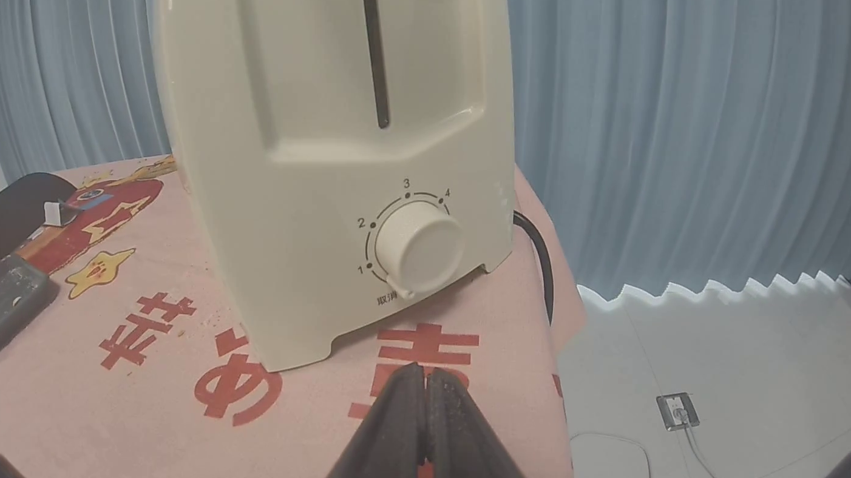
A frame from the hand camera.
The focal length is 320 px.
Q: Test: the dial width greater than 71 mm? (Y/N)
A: N
